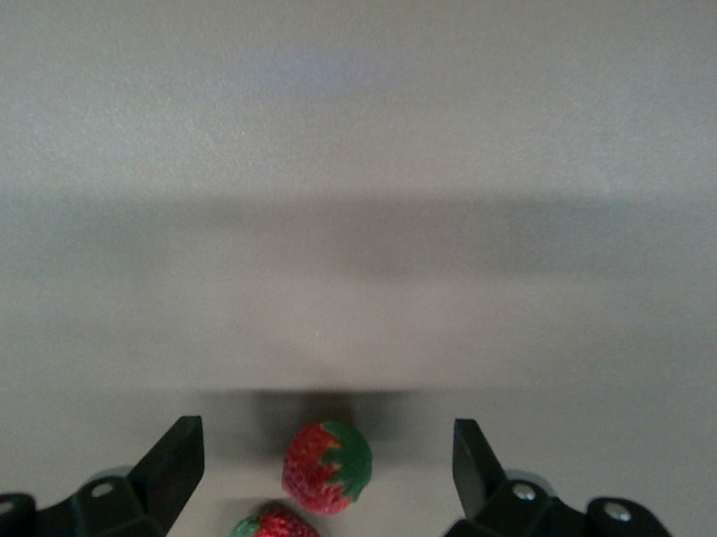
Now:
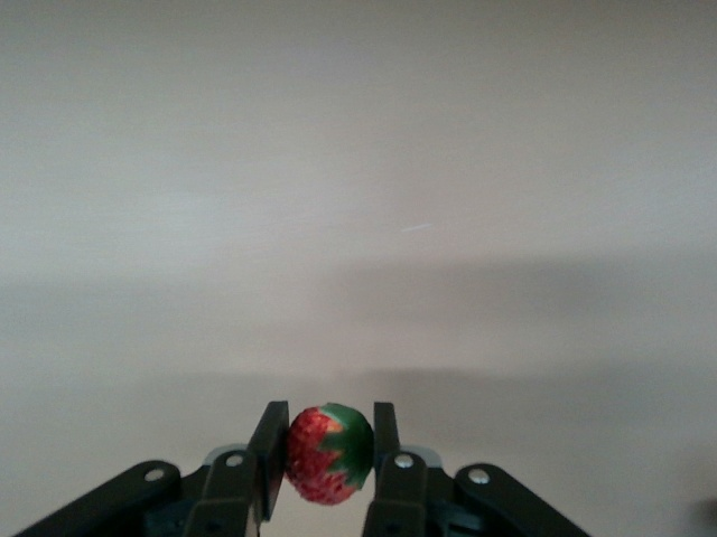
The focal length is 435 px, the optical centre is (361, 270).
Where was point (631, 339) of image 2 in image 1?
[101, 322]
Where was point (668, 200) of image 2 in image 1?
[133, 128]
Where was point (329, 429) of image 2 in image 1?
moved
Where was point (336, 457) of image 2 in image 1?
moved
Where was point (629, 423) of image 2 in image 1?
[110, 428]
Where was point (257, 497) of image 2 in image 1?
on the gripper
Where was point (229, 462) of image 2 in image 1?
on the gripper
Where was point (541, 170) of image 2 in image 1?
out of view
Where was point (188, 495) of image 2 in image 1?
on the gripper
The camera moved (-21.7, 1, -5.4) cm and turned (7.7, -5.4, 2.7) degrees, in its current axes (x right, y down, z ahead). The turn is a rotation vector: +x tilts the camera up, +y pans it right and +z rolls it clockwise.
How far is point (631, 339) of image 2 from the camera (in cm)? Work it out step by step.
In image 1: (101, 322)
Lens distortion: small
Corrected for the turn = (101, 322) rotated by (-7.7, 5.4, -2.7) degrees = (152, 390)
Parallax in x = 152 - 631 = -479 px
Pixels from centre = 152 - 361 = -209 px
Depth = (focal length · move right - pixels from centre · move ahead) / parallax = (435 · (-21.7) - (-209) · (-5.4)) / (-479) = (-9439.5 - 1128.6) / (-479) = -10568.1 / (-479) = 22.1 cm
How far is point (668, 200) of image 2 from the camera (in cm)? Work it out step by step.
In image 1: (133, 128)
Lens distortion: small
Corrected for the turn = (133, 128) rotated by (-7.7, 5.4, -2.7) degrees = (185, 204)
Parallax in x = 185 - 668 = -483 px
Pixels from centre = 185 - 361 = -176 px
Depth = (focal length · move right - pixels from centre · move ahead) / parallax = (435 · (-21.7) - (-176) · (-5.4)) / (-483) = (-9439.5 - 950.4) / (-483) = -10389.9 / (-483) = 21.5 cm
